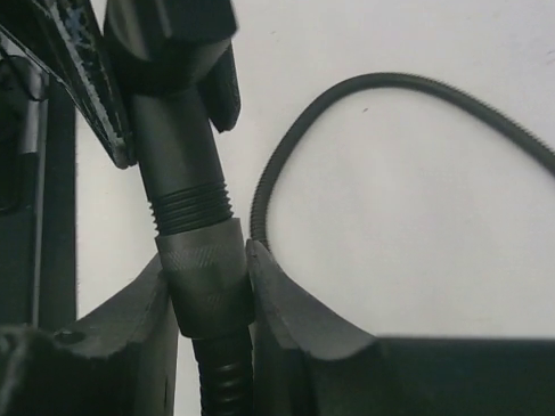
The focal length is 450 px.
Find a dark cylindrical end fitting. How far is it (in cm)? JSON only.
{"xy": [203, 260], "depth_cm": 10.8}
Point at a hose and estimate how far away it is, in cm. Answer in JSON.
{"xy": [517, 135], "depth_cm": 37.7}
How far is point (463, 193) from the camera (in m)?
0.357
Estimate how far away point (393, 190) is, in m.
0.363
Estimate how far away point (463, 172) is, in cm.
36.8
